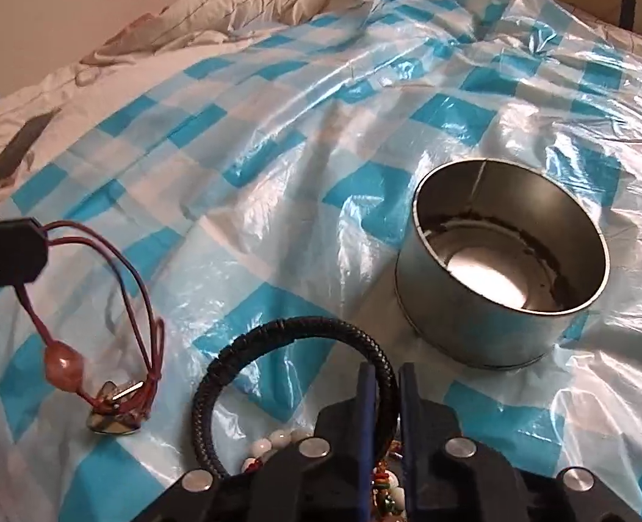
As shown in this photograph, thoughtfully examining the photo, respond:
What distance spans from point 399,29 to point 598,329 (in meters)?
0.46

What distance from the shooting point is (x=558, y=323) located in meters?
0.12

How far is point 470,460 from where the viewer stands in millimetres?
67

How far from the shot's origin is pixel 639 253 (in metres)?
0.17

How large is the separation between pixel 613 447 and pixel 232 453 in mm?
164

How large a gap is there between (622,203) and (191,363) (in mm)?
283

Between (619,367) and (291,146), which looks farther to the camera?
(291,146)

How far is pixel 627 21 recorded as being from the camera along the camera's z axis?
47.2 cm

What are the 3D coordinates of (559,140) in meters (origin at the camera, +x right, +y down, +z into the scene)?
(0.185, -0.101, 0.244)

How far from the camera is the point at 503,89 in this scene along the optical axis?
0.31 m

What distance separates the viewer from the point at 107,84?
39.2 centimetres

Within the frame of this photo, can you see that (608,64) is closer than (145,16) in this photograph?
Yes

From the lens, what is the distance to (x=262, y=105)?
1.039 feet

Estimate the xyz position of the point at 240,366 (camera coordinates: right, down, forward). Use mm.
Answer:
(-35, 43, 150)

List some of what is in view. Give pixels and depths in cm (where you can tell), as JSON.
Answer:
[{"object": "round silver metal tin", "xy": [500, 265], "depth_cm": 19.2}, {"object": "black braided round bangle", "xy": [287, 351]}]

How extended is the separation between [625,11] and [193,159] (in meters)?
0.87

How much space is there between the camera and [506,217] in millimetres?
197
